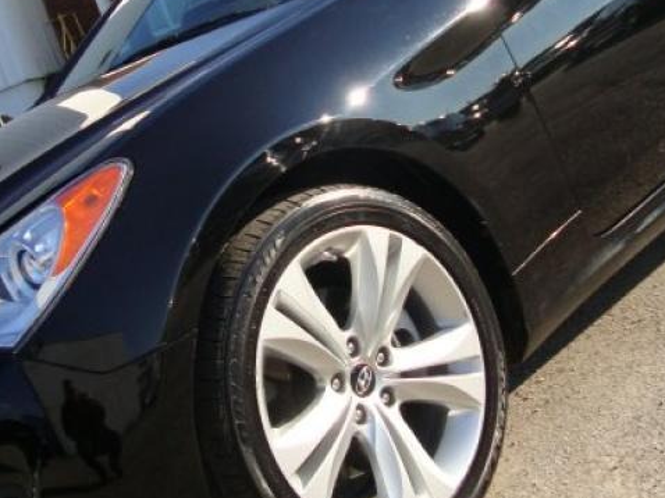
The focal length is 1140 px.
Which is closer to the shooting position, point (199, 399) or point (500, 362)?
point (199, 399)

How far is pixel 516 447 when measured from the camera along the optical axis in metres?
2.56

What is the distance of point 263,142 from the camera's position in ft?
6.76

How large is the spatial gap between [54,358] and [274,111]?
2.04 feet

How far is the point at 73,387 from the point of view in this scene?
1809mm

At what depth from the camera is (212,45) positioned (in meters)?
2.52

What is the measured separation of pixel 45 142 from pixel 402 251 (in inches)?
30.8

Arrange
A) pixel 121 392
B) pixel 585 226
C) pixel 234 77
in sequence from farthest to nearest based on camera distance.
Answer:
1. pixel 585 226
2. pixel 234 77
3. pixel 121 392

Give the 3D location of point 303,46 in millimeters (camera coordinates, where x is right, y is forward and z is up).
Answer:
(-57, 2250, 404)

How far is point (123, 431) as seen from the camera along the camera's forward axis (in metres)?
1.83

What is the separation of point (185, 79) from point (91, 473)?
82cm

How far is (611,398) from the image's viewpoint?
2.63 m

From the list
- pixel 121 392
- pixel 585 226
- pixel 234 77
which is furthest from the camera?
pixel 585 226

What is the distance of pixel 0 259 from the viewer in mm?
1909

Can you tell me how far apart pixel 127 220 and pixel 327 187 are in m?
0.42

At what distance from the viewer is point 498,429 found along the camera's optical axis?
2.34m

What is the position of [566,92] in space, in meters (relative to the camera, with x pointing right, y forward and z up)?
(0.52, 2.54, 0.35)

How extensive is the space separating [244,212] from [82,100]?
85 centimetres

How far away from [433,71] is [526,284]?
0.49m

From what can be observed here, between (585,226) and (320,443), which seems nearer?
(320,443)

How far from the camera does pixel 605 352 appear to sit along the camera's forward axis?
2890mm

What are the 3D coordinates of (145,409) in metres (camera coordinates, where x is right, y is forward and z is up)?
(-0.30, 1.84, -0.26)
